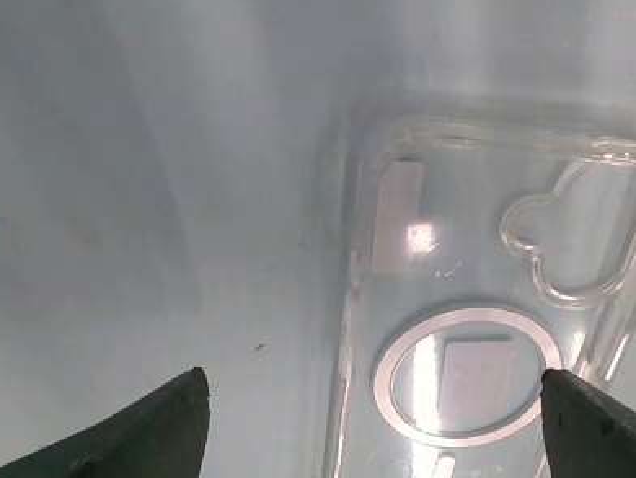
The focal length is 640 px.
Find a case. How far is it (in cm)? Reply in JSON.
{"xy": [512, 243], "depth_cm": 16.1}
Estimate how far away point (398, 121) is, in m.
0.141
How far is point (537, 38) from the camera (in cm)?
13.4
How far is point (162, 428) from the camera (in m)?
0.118
